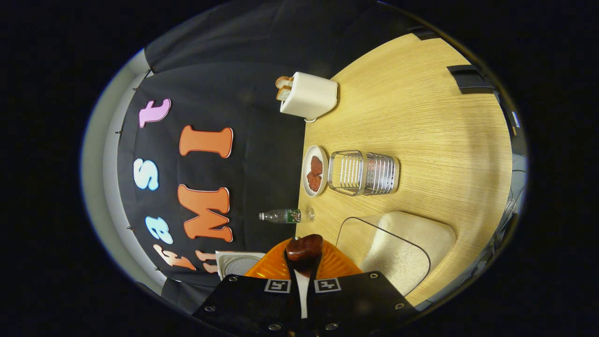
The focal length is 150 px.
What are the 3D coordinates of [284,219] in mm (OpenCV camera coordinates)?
(-59, 196, 516)

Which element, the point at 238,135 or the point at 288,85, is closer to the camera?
the point at 288,85

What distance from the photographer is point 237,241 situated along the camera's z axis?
0.716 metres

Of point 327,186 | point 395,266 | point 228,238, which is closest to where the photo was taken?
point 395,266

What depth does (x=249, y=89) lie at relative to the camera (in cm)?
58.9

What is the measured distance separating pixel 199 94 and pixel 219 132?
27.1 cm

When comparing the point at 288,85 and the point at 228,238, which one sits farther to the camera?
the point at 228,238

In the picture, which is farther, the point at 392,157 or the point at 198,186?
the point at 198,186

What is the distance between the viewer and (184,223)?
595 millimetres

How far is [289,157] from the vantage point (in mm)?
751

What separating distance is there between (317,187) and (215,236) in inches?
25.69

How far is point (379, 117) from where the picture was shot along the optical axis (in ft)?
0.941

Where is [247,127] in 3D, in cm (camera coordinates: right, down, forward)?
(-25.6, -24.6, 65.9)

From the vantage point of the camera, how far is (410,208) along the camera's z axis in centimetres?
20.5

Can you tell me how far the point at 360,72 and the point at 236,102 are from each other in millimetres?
561

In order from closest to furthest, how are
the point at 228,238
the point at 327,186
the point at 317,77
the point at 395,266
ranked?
the point at 395,266 < the point at 317,77 < the point at 327,186 < the point at 228,238

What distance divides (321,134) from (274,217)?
39.6 cm

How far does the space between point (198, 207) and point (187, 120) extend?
0.509 meters

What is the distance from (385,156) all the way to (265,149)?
1.902ft

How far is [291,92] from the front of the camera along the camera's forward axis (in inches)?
14.57

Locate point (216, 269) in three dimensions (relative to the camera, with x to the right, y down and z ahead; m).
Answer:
(-0.561, 0.735, 0.673)

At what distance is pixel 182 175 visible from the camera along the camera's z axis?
57.7cm

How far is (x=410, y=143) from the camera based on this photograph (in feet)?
0.703
